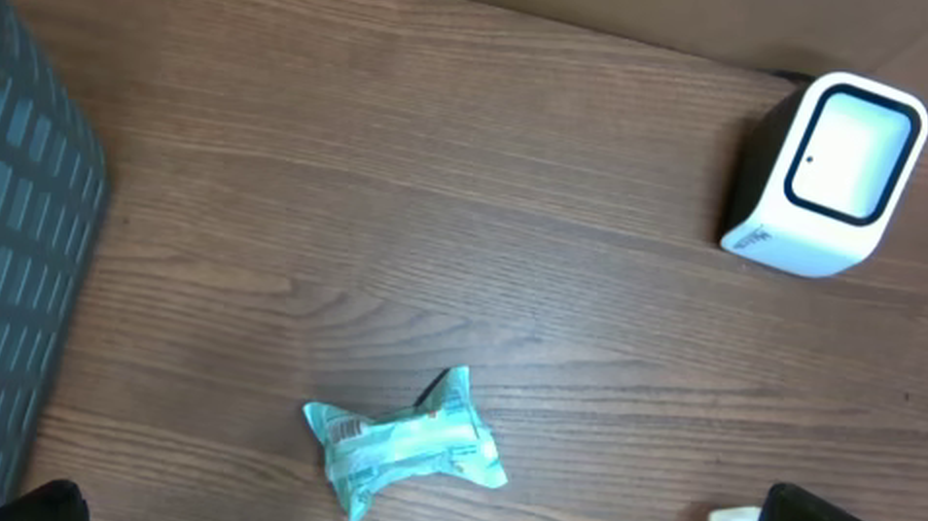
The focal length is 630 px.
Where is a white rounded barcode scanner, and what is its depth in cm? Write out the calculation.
Position in the image: (835, 140)
Edge pixels: (788, 271), (859, 77)
Apparent span = sqrt((859 - 788)**2 + (271 - 77)**2) = 207 px
Actual span ~ 13.9 cm
Depth = focal length * actual span / apparent span = 630 * 13.9 / 207 = 42.3 cm
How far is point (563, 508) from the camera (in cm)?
45.1
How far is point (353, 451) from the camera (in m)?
0.400
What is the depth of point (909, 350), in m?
0.488
